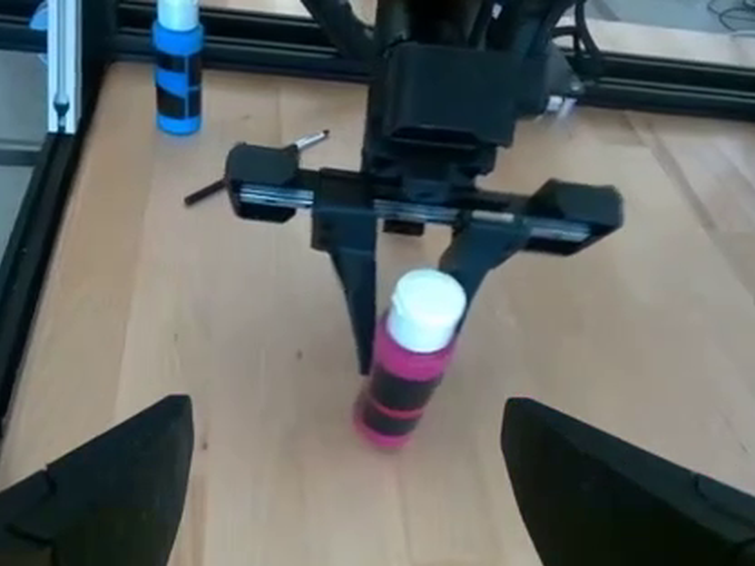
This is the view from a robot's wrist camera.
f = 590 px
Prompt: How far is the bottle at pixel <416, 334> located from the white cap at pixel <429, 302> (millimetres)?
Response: 13

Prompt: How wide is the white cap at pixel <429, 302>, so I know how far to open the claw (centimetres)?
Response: 2.6

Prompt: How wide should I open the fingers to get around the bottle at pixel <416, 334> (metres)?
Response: 0.030

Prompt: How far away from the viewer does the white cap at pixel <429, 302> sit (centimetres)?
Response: 22.4

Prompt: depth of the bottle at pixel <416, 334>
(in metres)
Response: 0.225

